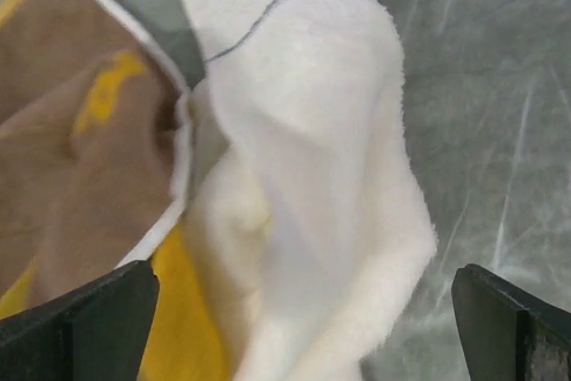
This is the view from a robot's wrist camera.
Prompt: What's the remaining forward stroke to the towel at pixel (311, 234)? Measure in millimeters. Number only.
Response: 34

